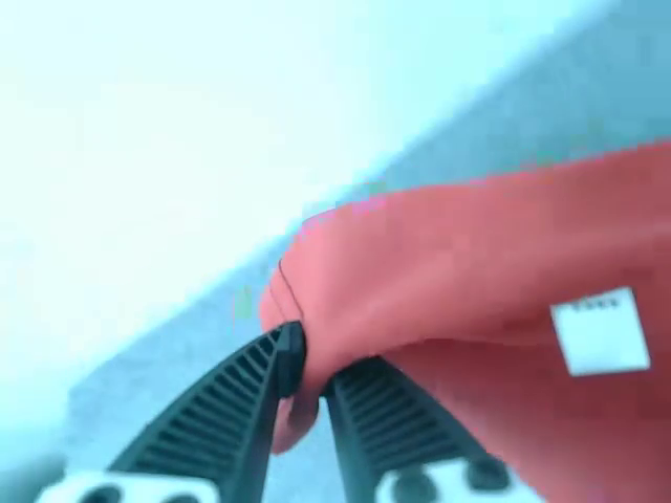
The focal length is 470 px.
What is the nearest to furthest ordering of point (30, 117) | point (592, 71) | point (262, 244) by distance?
point (30, 117), point (592, 71), point (262, 244)

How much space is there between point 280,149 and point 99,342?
0.32 metres

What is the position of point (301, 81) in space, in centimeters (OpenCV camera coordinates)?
(-2.6, -13.8, 38.3)

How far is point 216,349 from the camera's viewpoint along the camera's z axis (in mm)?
486

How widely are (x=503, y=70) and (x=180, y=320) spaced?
41.2cm

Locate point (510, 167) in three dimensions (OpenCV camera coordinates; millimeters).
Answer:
(145, -70, 390)

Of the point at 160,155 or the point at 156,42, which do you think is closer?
the point at 156,42

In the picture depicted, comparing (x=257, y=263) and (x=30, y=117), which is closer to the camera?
(x=30, y=117)

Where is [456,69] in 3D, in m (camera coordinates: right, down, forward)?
(0.110, -0.164, 0.425)

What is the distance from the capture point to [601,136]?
0.36 m

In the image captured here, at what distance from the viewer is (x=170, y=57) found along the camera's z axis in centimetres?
34.0

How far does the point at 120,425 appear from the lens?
1.699 ft

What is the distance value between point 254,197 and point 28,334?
0.29m

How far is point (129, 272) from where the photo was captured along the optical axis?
1.566 ft

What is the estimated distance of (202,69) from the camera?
13.92 inches

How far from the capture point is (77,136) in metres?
0.35

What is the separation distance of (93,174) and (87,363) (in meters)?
0.29

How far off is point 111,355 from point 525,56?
54.0 centimetres

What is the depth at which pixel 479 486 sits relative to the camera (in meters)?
0.07

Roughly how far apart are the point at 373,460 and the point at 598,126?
14.45 inches

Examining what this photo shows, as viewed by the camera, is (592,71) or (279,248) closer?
(592,71)

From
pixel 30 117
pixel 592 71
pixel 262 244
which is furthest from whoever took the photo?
pixel 262 244

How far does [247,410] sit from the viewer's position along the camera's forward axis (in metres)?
0.10
